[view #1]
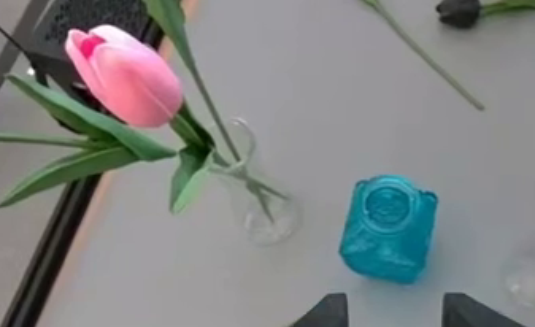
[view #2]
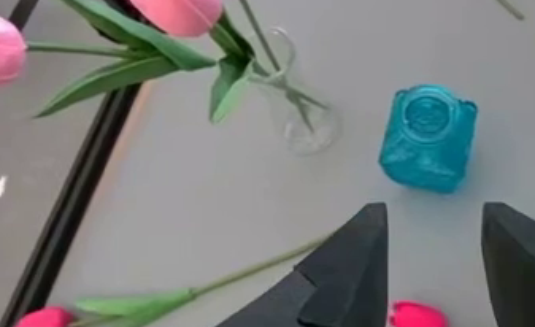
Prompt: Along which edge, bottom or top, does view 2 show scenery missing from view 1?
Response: bottom

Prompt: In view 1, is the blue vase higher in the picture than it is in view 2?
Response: no

